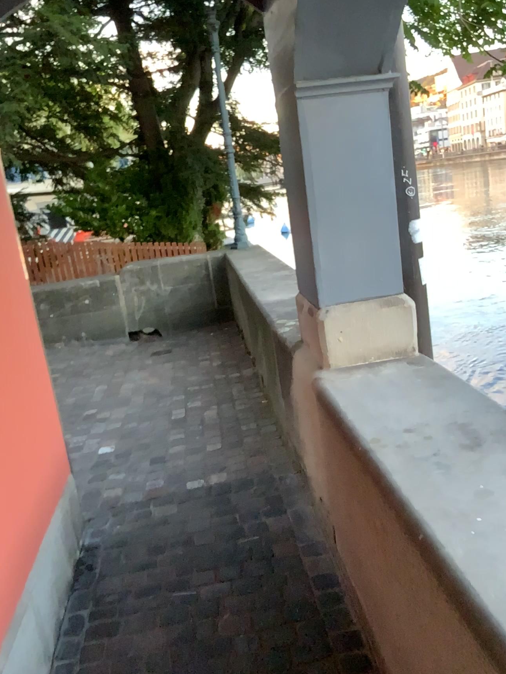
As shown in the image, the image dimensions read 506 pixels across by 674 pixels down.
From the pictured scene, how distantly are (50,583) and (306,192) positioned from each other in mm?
1597

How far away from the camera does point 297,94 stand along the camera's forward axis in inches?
78.3

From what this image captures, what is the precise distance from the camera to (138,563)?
2.45 meters

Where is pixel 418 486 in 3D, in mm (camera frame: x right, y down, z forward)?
(350, 316, 1347)

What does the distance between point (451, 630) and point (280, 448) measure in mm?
2242

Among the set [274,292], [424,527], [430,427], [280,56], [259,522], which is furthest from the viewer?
[274,292]

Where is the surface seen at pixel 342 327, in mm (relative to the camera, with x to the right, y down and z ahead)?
(310, -33, 2204)

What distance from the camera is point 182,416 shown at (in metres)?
4.04

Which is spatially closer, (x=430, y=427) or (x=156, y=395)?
(x=430, y=427)

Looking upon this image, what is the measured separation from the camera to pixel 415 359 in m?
2.22

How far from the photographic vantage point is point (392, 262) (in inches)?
85.8

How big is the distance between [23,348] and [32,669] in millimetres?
1093

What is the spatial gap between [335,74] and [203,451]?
2.12 m

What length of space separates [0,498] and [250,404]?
2.39m

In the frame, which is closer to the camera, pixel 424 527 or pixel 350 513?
pixel 424 527

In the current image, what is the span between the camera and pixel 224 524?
264cm

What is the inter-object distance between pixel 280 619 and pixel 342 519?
1.31 feet

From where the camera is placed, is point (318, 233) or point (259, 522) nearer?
point (318, 233)

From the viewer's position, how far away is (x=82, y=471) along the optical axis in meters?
3.25

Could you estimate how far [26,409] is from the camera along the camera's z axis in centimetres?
227

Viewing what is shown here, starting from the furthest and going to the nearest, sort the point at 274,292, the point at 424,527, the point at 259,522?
the point at 274,292, the point at 259,522, the point at 424,527

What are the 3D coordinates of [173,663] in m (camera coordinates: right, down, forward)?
(-0.24, 0.98, 1.92)

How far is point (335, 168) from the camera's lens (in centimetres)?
208
